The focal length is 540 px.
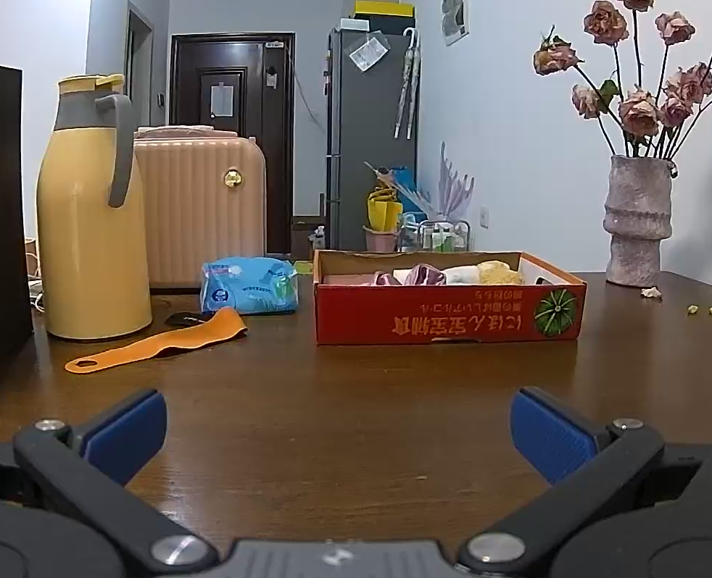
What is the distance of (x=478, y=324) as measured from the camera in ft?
2.014

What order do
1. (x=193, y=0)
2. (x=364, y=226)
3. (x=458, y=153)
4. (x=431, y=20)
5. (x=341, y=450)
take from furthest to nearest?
(x=193, y=0) → (x=364, y=226) → (x=431, y=20) → (x=458, y=153) → (x=341, y=450)

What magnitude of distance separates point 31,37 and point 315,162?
293.2cm

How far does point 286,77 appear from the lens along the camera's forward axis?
4770 millimetres

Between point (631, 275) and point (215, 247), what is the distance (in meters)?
0.728

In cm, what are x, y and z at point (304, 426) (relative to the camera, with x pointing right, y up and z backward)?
(-4.1, -11.1, -42.4)

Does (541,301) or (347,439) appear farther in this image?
(541,301)

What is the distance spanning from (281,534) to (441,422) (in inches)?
7.28

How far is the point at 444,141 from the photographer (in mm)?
2792

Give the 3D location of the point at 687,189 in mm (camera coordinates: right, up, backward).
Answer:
(724, 207, -1007)

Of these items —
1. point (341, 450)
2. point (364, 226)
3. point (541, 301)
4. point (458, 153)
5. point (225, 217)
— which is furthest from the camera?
point (364, 226)

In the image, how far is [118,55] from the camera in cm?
309.6

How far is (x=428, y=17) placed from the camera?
2.927 meters

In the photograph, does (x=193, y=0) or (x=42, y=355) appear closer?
(x=42, y=355)

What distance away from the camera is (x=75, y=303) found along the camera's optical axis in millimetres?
565

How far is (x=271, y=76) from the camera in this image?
4.746m

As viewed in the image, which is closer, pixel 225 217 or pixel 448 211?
pixel 225 217

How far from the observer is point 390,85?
325.4cm

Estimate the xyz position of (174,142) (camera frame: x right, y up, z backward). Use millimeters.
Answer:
(-269, 216, -751)

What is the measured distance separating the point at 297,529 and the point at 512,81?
1953 mm

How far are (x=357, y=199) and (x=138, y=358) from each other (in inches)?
116.11

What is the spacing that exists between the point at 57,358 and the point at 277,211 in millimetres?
4597

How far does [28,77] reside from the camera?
2.469 metres
